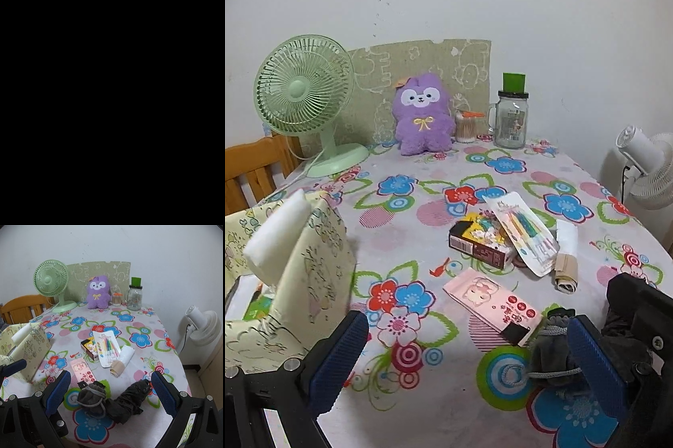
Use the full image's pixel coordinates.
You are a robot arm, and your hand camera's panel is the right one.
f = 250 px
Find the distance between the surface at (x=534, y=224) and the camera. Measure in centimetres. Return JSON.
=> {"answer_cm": 27.0}
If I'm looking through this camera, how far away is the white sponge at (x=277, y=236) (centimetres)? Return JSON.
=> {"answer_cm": 15.1}
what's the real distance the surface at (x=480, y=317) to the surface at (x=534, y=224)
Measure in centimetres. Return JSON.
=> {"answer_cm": 12.5}
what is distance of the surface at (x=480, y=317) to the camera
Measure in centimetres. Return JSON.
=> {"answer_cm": 20.7}
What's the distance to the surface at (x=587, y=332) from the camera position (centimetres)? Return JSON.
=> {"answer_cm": 8.2}
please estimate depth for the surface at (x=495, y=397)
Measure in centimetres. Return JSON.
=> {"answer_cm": 14.8}
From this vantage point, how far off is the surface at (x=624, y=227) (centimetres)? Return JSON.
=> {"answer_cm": 30.4}
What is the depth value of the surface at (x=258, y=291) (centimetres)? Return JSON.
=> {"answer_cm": 19.4}
